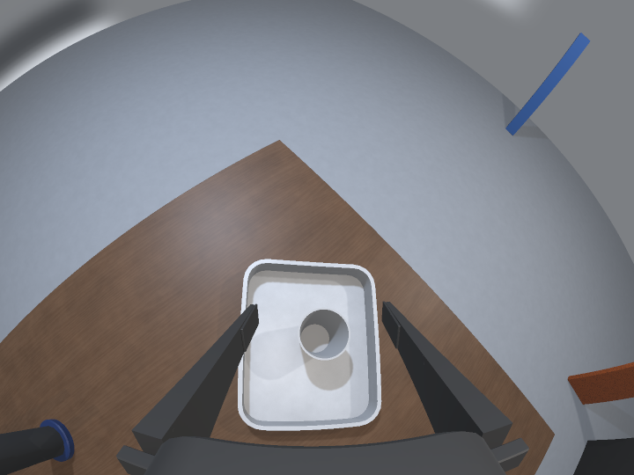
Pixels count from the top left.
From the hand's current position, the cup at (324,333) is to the right.
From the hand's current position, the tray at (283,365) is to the left.
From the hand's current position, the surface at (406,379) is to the right.
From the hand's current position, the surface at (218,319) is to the left.
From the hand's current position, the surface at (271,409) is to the left.
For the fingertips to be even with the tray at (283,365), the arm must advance 0.245 m.
